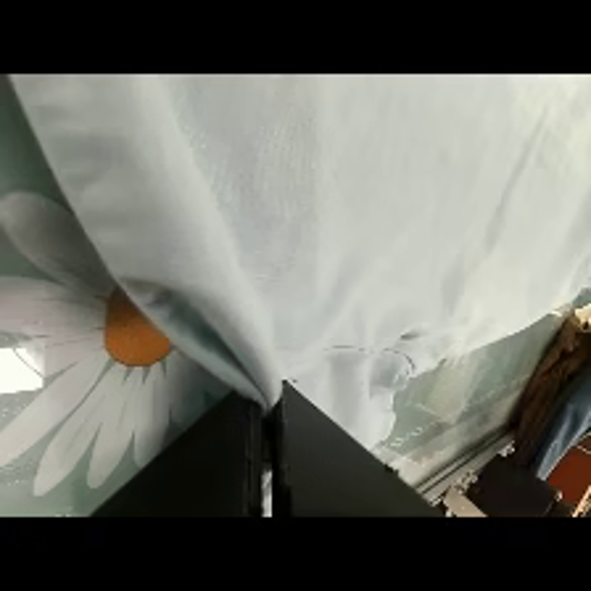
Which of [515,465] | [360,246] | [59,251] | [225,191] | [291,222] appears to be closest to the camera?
[59,251]

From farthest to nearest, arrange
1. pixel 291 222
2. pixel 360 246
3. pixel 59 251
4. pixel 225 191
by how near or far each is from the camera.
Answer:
1. pixel 360 246
2. pixel 291 222
3. pixel 225 191
4. pixel 59 251

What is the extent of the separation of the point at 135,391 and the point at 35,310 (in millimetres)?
52

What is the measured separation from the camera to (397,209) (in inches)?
10.58

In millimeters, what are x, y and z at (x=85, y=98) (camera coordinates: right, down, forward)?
(-40, -43, 132)

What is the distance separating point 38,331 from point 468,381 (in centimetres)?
42.0

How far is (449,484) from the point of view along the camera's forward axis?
0.58 meters

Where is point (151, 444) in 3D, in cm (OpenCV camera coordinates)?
(-4.2, 4.7, 21.5)

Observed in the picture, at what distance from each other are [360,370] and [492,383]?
331mm

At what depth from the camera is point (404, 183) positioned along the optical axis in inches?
10.39

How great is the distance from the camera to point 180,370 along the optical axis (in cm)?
20.9

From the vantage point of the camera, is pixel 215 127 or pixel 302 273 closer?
pixel 215 127

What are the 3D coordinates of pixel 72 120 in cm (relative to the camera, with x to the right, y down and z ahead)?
(-4.3, -3.9, 13.3)

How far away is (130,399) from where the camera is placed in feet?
0.65

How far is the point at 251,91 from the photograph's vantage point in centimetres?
17.5

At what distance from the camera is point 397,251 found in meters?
0.28

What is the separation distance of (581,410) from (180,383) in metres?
0.63

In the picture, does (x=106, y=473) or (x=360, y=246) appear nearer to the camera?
(x=106, y=473)

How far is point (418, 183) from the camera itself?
273 mm

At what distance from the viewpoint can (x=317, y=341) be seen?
0.26 m

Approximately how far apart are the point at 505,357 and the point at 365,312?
13.56 inches

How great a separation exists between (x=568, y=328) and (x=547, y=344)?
37mm

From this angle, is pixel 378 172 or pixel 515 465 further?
pixel 515 465
